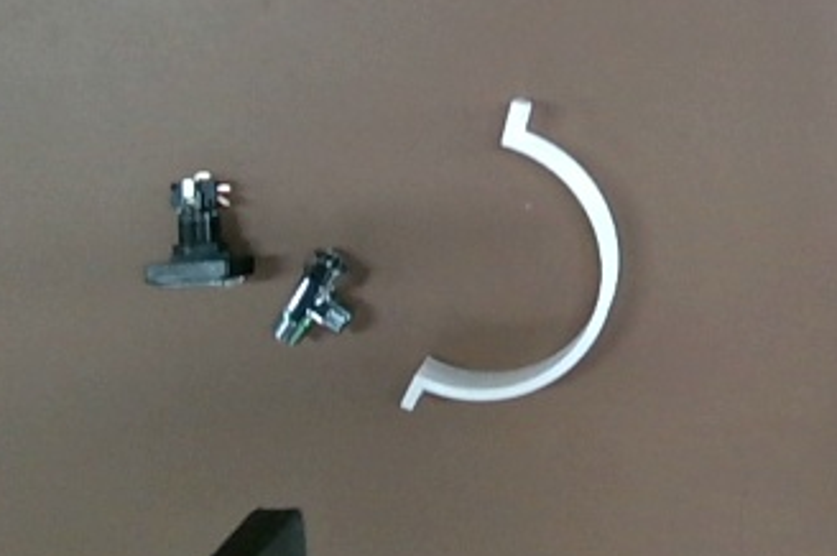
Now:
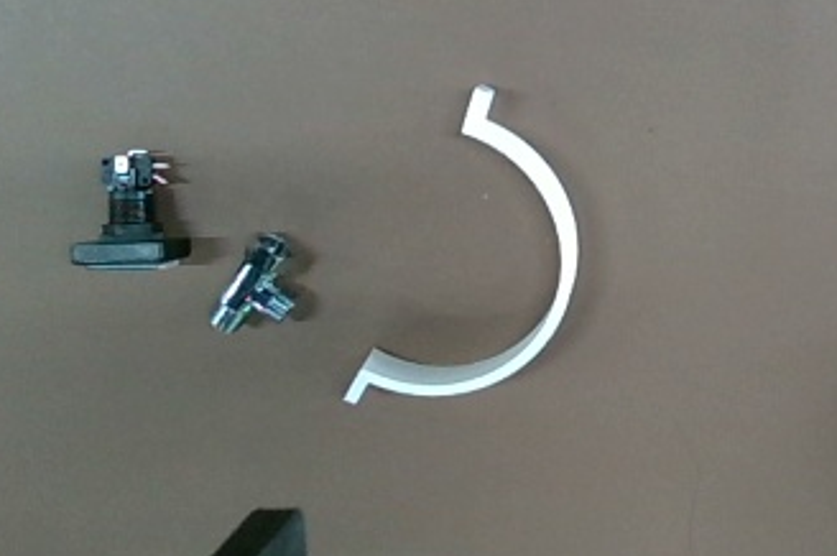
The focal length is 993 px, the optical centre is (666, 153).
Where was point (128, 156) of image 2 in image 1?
[194, 180]
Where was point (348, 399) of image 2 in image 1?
[404, 405]
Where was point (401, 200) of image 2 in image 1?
[448, 212]
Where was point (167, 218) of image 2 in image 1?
[231, 237]
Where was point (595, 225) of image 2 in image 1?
[634, 230]
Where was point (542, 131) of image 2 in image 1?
[579, 140]
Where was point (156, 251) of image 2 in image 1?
[223, 268]
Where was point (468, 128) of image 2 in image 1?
[507, 141]
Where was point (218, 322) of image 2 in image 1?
[281, 335]
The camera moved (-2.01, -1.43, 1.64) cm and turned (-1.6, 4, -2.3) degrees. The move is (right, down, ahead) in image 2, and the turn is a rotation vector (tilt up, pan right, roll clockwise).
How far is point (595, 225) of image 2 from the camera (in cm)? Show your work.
Same point in image 1: (634, 230)
Lens distortion: small
With the camera's turn undone = (634, 230) rotated by (1.6, -4, 2.3) degrees = (562, 200)
Shift in x = 562 − 595 = -33 px
Pixels from centre = 562 − 666 = -104 px
Depth = (focal length × move right − pixels from centre × move ahead) ÷ shift = (993 × (-2.01) − (-104) × 1.64) ÷ (-33) = (-1995.93 − (-170.56)) ÷ (-33) = -1825.37 ÷ (-33) = 55.3 cm
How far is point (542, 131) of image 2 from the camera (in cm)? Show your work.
Same point in image 1: (579, 140)
Lens distortion: small
With the camera's turn undone = (579, 140) rotated by (1.6, -4, 2.3) degrees = (510, 107)
Shift in x = 510 − 542 = -32 px
Pixels from centre = 510 − 666 = -156 px
Depth = (focal length × move right − pixels from centre × move ahead) ÷ shift = (993 × (-2.01) − (-156) × 1.64) ÷ (-32) = (-1995.93 − (-255.84)) ÷ (-32) = -1740.09 ÷ (-32) = 54.4 cm
